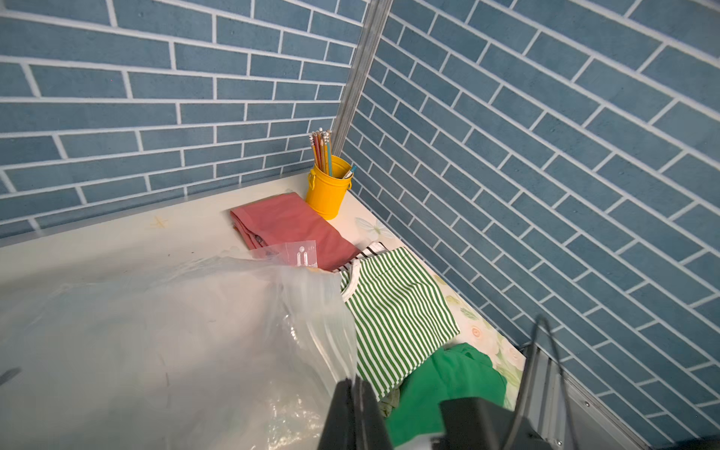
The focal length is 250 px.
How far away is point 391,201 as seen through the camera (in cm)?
72.9

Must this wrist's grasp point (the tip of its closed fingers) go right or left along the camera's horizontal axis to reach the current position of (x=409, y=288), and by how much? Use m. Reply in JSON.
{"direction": "right", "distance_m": 0.102}

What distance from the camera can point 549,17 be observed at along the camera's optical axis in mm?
405

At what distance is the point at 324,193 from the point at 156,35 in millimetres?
353

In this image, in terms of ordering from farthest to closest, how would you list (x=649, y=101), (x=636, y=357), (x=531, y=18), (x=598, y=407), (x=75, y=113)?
(x=598, y=407) → (x=636, y=357) → (x=531, y=18) → (x=649, y=101) → (x=75, y=113)

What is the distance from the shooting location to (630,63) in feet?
1.217

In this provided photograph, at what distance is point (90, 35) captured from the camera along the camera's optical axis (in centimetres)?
29.6

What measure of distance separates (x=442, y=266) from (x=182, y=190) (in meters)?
0.646

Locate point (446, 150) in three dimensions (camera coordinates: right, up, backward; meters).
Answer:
(0.216, 0.179, -0.582)

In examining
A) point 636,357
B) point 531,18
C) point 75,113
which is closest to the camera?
point 75,113

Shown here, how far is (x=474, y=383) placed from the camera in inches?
17.11

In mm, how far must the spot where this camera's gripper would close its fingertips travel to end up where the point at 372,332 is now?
304

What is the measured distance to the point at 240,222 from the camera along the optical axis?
475mm

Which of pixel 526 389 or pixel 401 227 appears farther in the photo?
pixel 401 227

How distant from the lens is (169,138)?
436 mm

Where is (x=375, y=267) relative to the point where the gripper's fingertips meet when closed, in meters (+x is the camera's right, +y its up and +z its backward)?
(0.041, -0.010, -0.375)

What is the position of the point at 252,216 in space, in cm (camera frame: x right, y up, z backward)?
(-19.6, 3.0, -49.0)

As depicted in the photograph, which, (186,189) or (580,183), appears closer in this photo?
(580,183)

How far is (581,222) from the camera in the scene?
1.550 ft

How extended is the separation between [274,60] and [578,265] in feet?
2.297

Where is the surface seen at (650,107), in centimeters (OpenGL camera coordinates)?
(44.2, 17.6, -37.4)

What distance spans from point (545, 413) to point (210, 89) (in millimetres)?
828

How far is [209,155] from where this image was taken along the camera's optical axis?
1.683 feet

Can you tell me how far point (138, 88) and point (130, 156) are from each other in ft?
0.350

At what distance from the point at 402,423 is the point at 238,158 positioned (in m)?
0.569

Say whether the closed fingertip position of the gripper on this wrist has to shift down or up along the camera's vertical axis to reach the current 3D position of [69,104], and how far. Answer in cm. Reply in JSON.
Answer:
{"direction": "up", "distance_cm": 20.5}

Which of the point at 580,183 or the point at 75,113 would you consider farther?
the point at 580,183
